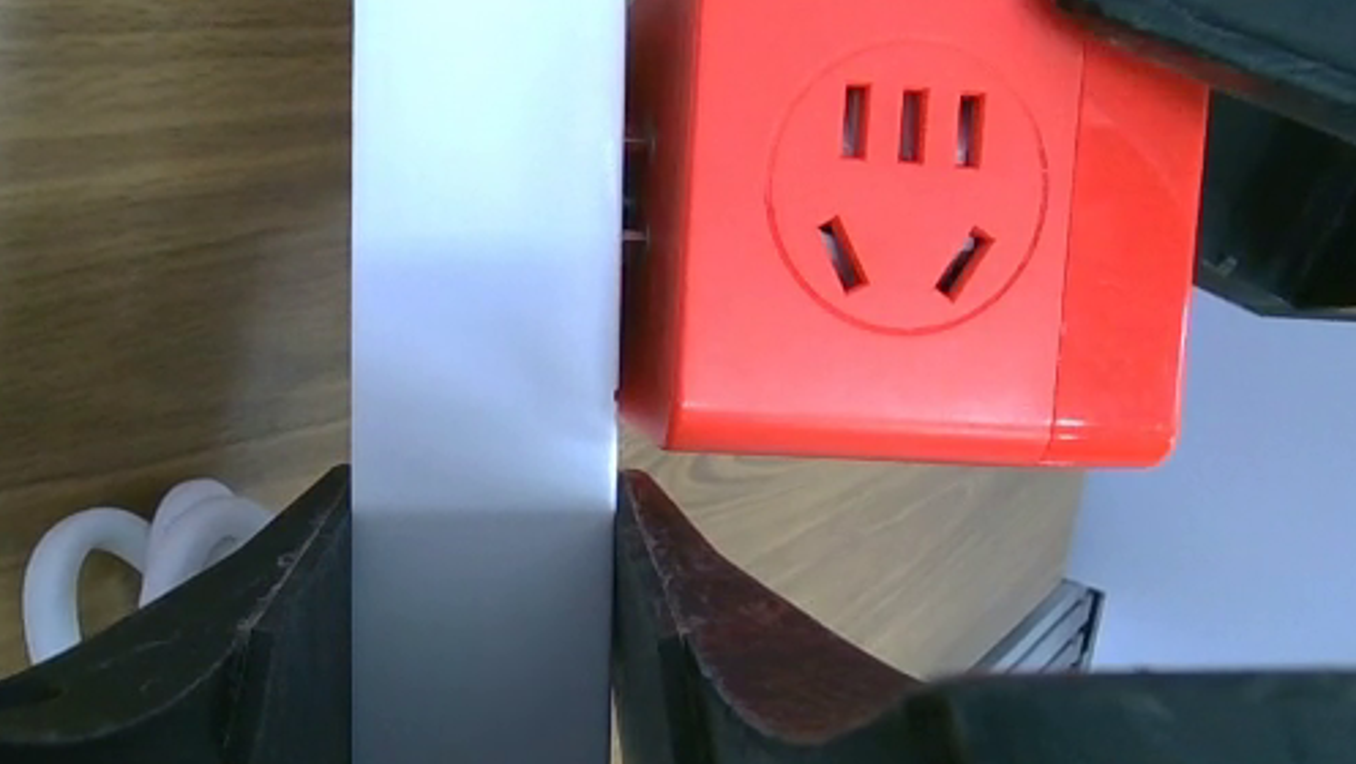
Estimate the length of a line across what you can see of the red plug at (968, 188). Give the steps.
Real span ≈ 6.1 cm
Opposite edges: (637, 174), (1196, 198)
Span in pixels = √((1196 − 637)² + (198 − 174)²) = 560 px
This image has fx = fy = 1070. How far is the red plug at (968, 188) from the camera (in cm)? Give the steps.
Depth = focal length × real span ÷ span in pixels = 1070 × 6.1 ÷ 560 = 11.7 cm
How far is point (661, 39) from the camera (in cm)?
12.1
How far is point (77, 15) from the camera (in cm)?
15.0
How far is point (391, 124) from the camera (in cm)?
11.7
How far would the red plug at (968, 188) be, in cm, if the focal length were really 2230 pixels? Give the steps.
Depth = focal length × real span ÷ span in pixels = 2230 × 6.1 ÷ 560 = 24.3 cm
